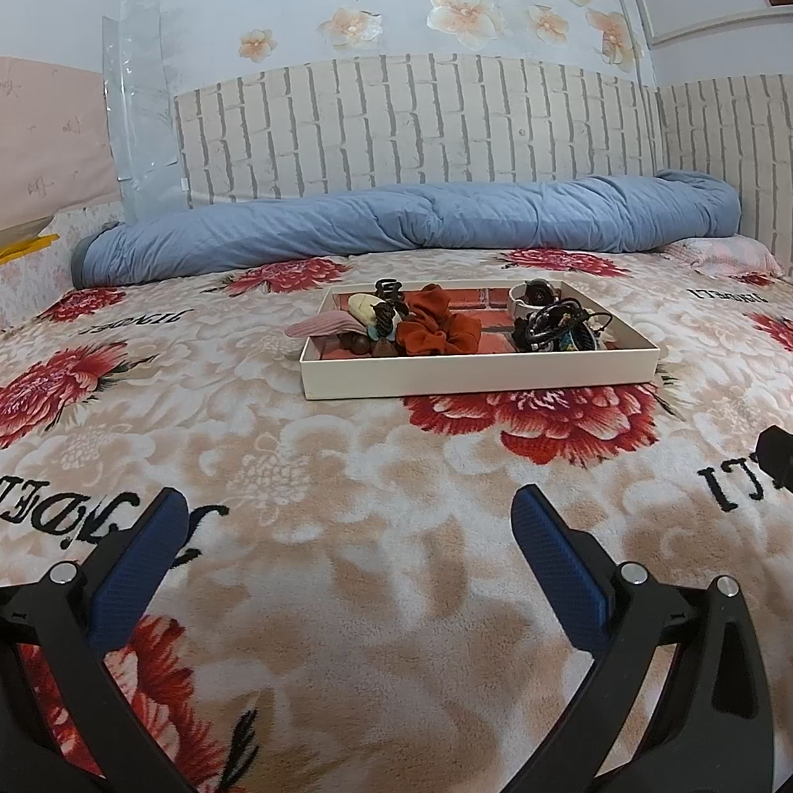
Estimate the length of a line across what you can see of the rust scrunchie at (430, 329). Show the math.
Physical span ≈ 7.1 cm
Edges: (402, 320), (475, 318)
Span in pixels = √((475 - 402)² + (320 - 318)²) = 73 px
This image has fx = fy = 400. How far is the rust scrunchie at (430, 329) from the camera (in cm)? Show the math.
Distance = focal length × physical span / span in pixels = 400 × 7.1 / 73 = 38.9 cm
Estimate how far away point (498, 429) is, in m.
0.267
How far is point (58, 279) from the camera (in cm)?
85.8
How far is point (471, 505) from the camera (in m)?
0.208
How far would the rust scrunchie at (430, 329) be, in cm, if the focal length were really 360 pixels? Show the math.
Distance = focal length × physical span / span in pixels = 360 × 7.1 / 73 = 35.0 cm
